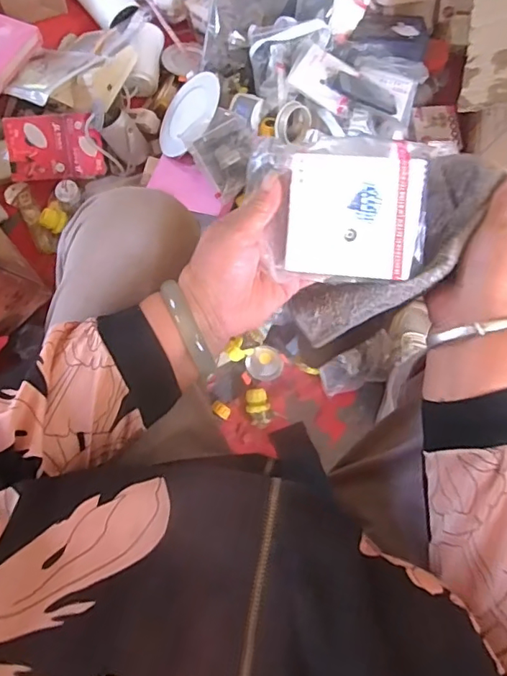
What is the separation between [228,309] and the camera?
37.8 centimetres

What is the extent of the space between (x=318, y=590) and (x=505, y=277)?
0.250 metres

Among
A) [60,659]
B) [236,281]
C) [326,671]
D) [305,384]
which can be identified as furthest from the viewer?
[305,384]

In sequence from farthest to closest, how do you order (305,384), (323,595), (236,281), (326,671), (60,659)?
(305,384), (60,659), (236,281), (323,595), (326,671)

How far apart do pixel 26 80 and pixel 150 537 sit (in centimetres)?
79.1

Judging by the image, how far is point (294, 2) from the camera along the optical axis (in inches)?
30.42

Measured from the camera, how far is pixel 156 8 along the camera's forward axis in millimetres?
865

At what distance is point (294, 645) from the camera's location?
0.238 metres

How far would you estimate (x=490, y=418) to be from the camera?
0.370 metres

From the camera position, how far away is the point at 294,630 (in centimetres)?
24.4

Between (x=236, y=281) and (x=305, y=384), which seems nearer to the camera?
(x=236, y=281)

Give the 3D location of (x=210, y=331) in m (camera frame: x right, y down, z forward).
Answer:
(-0.033, -0.007, 0.380)

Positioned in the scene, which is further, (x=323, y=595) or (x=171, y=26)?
(x=171, y=26)

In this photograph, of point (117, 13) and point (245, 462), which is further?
point (117, 13)

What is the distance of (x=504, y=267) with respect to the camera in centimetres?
38.2

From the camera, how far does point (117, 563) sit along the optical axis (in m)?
0.254

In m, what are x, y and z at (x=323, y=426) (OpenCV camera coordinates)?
(0.106, 0.132, 0.867)

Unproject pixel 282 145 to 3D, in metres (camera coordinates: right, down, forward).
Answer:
(0.020, -0.142, 0.369)

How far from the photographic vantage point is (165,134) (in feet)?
2.689

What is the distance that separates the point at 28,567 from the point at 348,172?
302 mm

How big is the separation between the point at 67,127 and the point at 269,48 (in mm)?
345

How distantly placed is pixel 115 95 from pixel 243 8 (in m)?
0.248

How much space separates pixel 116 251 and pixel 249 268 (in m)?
0.107
